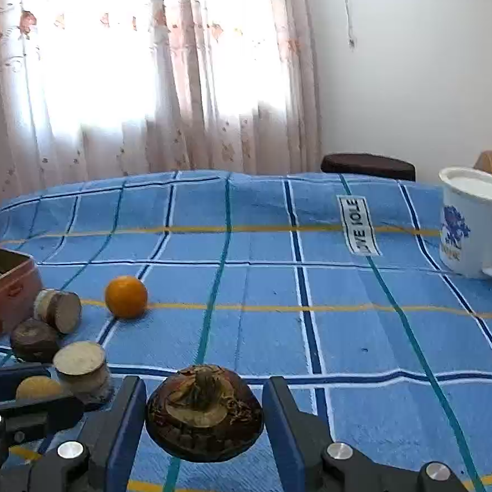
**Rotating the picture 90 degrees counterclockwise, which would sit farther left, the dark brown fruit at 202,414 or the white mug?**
the white mug

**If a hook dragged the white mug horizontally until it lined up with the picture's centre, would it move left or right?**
left

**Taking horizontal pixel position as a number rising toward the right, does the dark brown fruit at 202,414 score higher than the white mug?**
no

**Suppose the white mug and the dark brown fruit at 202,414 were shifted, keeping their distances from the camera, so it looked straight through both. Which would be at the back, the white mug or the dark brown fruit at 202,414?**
the white mug

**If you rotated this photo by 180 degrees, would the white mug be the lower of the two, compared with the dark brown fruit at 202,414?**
yes

